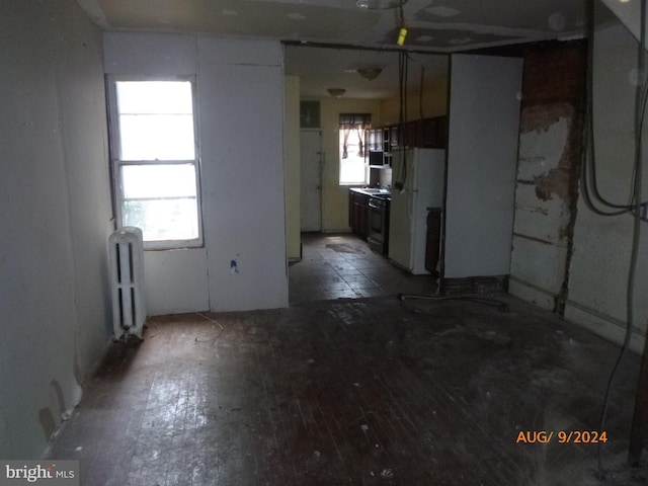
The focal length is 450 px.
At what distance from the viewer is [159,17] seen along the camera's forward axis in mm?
3557

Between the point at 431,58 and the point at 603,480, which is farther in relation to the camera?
the point at 431,58

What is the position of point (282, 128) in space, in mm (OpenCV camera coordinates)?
(-401, -1124, 4434)

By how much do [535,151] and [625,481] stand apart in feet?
11.2

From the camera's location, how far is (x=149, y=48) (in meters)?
4.07

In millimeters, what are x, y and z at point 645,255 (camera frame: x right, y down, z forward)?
(2502, 98, 3529)

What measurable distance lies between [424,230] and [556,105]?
6.95 feet

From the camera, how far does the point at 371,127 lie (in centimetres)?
919

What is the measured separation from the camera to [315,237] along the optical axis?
8.76 meters

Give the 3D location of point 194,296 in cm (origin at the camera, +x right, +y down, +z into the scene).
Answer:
(-129, 53, 452)

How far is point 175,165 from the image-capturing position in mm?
4332

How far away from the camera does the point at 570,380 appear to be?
3199 mm

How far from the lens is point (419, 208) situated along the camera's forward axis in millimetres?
5844

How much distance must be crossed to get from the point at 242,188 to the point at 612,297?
11.3ft

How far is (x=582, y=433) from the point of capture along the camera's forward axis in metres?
2.59

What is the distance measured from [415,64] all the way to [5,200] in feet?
15.9

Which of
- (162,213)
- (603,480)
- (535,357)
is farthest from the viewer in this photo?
(162,213)

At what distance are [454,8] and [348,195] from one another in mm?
5942

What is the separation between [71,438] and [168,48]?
327 cm

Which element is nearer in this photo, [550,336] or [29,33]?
[29,33]

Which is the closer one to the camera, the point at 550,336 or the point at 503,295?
the point at 550,336

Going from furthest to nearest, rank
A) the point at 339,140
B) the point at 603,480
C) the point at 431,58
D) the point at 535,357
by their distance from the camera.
the point at 339,140 > the point at 431,58 > the point at 535,357 > the point at 603,480

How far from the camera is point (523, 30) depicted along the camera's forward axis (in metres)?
4.02
